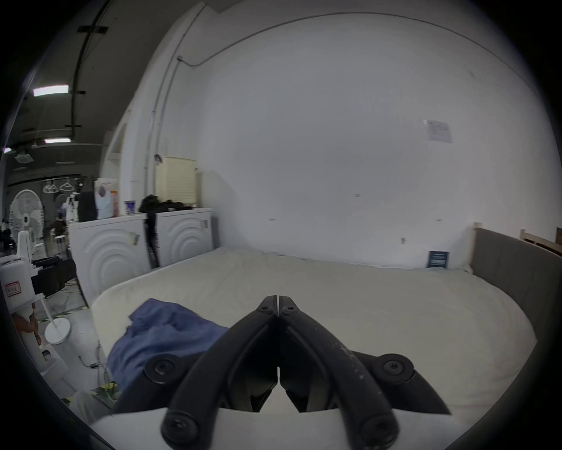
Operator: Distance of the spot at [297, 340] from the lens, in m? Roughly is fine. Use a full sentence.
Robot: Along the camera's viewing axis, the spot at [297, 340] is 0.07 m out.
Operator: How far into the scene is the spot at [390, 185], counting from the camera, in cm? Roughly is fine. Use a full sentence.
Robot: The range from the camera to the spot at [390, 185] is 93 cm.
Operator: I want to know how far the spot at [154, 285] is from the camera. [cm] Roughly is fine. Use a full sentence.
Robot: From the lens, the spot at [154, 285] is about 64 cm away.
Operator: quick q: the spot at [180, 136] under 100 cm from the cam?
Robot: No
